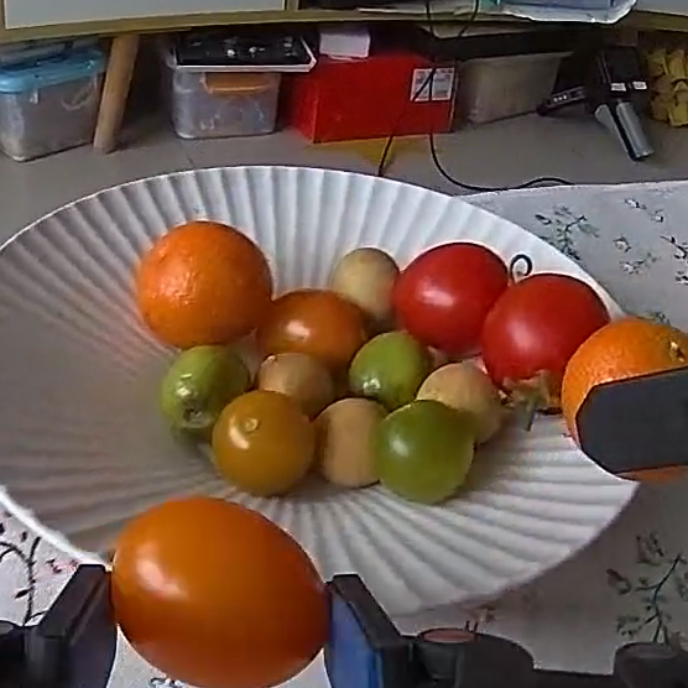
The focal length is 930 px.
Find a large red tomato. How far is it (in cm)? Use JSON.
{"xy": [441, 300], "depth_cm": 27.7}
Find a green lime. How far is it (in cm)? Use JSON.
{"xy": [427, 439], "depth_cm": 23.4}
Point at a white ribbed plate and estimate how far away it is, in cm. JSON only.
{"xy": [56, 366], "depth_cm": 27.2}
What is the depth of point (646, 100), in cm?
139.1
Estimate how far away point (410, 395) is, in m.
0.266
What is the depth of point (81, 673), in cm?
11.0
